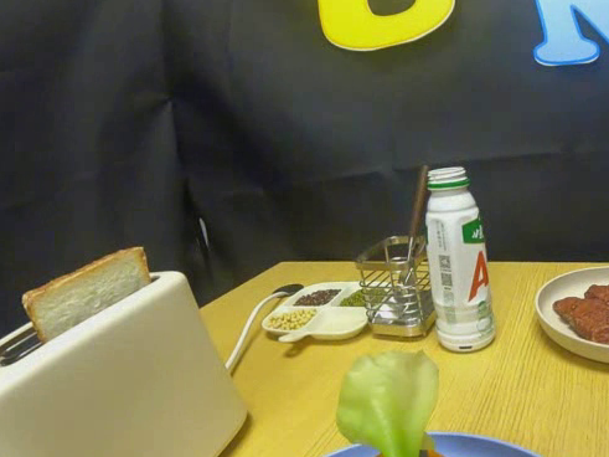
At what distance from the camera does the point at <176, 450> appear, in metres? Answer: 0.255 metres
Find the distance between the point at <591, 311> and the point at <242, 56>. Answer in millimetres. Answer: 932 millimetres
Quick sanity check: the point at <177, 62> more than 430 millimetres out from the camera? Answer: Yes
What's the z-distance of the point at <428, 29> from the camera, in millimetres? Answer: 655 millimetres
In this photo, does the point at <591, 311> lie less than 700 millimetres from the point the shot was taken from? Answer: Yes
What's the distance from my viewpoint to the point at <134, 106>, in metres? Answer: 0.981 metres
